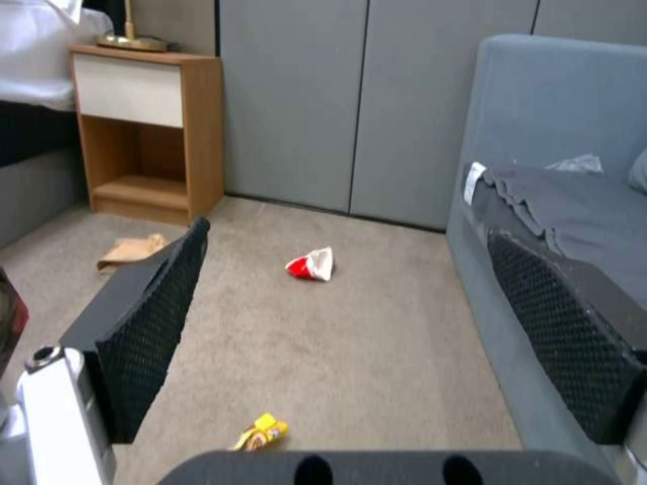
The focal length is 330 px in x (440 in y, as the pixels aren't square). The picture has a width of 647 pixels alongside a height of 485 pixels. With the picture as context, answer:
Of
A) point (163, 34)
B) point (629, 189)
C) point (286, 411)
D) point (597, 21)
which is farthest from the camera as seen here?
point (163, 34)

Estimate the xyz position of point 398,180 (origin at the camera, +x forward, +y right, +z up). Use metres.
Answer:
(1.283, 0.290, 0.183)

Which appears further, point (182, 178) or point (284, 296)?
point (182, 178)

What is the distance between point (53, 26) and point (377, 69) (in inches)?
39.67

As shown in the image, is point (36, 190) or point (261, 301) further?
point (36, 190)

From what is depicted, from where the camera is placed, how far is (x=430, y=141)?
121.9cm

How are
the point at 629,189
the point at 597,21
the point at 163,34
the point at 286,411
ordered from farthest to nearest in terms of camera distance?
the point at 163,34, the point at 597,21, the point at 629,189, the point at 286,411

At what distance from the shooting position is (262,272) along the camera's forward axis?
3.167ft

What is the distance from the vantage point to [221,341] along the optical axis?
732 millimetres

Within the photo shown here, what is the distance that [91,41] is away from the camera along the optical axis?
1.096 meters

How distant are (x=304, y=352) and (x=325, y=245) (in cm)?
44.5

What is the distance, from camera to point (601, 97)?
0.922 m

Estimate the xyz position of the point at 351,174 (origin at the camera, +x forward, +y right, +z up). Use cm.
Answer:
(130.8, 10.9, 20.5)

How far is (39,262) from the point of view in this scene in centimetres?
90.6

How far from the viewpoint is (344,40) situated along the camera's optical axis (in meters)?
1.166

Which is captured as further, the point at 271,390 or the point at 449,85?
the point at 449,85

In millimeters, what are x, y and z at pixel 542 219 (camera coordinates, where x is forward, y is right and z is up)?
(572, 382, 31)

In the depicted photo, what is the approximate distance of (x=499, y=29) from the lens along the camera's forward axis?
1.078 m

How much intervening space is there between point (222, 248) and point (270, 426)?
23.33 inches

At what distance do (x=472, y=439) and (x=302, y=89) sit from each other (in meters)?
1.014

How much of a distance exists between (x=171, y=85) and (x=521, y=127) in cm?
105.7

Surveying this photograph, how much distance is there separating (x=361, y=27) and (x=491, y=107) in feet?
1.571

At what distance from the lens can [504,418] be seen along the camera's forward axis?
0.631 meters
